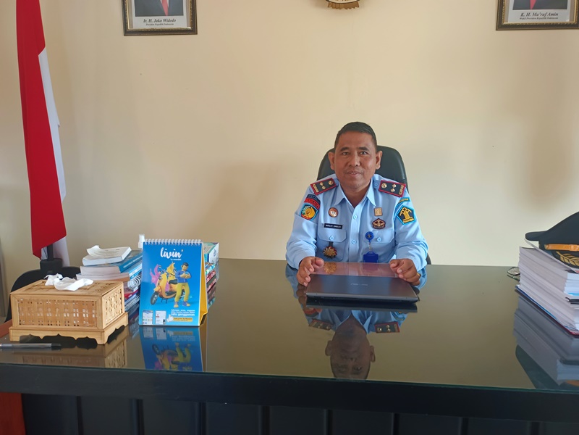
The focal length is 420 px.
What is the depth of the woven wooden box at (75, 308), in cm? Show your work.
Edges: (12, 314), (127, 316)
Real size: about 25.9 cm
Apparent size = sqrt((127 - 12)^2 + (316 - 314)^2) = 115 px
Distance = focal length * real size / apparent size = 420 * 25.9 / 115 = 94.6 cm
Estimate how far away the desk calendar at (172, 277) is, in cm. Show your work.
Edges: (172, 239), (172, 326)
Real size: about 21.1 cm
Apparent size = 326 - 239 = 87 px
Distance = focal length * real size / apparent size = 420 * 21.1 / 87 = 101.9 cm
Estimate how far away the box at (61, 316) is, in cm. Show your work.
Edges: (12, 313), (128, 316)
Real size: about 25.9 cm
Apparent size = sqrt((128 - 12)^2 + (316 - 313)^2) = 116 px
Distance = focal length * real size / apparent size = 420 * 25.9 / 116 = 93.8 cm
